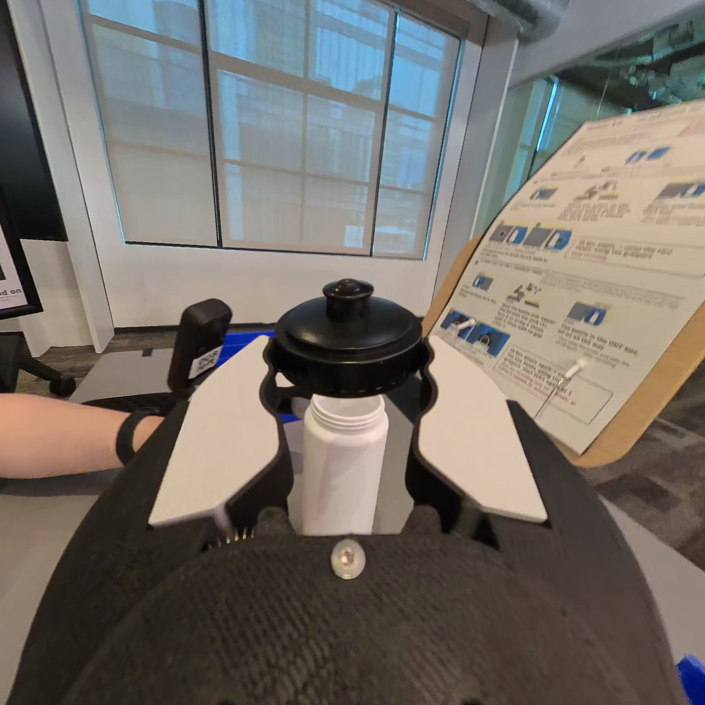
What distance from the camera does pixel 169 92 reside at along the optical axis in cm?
216.6

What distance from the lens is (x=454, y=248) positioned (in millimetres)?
3378

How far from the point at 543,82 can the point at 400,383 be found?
4.847 meters

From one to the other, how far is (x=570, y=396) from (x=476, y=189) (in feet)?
11.069

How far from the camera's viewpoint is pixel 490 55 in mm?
2767

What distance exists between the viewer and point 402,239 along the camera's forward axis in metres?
3.380

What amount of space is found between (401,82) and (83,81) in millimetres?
2478

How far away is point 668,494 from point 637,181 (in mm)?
1811

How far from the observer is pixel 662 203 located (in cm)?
30.9

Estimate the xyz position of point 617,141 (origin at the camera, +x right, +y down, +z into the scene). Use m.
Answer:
(0.356, -0.283, 0.396)

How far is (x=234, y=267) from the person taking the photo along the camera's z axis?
8.983 ft

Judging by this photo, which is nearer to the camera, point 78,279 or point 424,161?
point 78,279

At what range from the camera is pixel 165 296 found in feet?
8.512

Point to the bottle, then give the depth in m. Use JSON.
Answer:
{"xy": [339, 465], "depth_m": 0.234}

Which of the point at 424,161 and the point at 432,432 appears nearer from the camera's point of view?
the point at 432,432

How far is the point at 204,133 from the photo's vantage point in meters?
2.334

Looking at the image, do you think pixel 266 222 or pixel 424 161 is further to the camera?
pixel 424 161

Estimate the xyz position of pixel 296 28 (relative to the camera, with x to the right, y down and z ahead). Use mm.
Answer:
(-436, -2541, 2317)

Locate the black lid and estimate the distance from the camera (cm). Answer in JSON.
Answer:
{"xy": [347, 351], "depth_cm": 11.1}
